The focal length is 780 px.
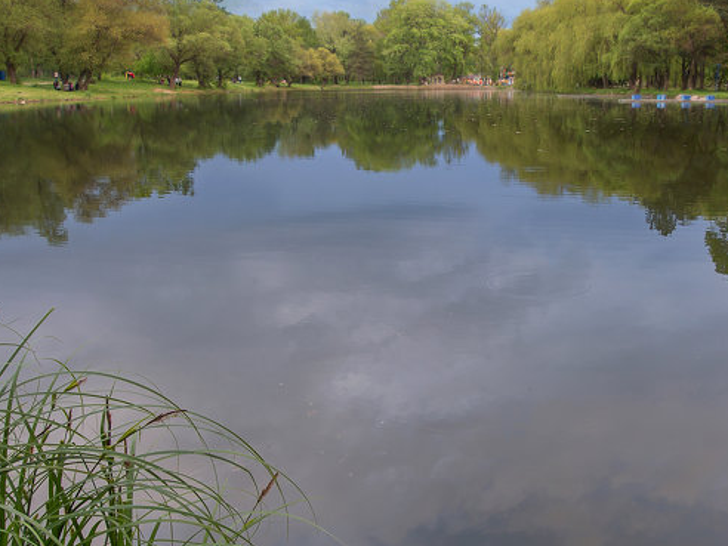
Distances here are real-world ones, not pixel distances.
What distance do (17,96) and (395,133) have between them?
1042 inches

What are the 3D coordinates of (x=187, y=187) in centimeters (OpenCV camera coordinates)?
(-342, -170, 1682)

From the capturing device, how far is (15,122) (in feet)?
109

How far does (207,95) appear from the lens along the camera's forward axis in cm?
7137

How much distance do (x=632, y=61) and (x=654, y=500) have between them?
209ft

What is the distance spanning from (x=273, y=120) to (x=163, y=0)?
1394 inches

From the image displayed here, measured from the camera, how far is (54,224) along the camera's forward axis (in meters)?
13.0

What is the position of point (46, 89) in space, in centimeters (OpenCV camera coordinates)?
(-1997, -1180, 5590)

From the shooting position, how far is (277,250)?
35.5ft

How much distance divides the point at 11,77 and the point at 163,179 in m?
45.4

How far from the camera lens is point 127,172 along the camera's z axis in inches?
747

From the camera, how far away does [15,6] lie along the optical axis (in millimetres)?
52131

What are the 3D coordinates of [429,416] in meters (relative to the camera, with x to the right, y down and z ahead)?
(0.48, 1.01, 5.45)

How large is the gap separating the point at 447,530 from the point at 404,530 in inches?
8.9

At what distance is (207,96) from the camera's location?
68.3 metres

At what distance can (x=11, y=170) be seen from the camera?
18.8m

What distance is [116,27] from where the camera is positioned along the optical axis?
5431 cm
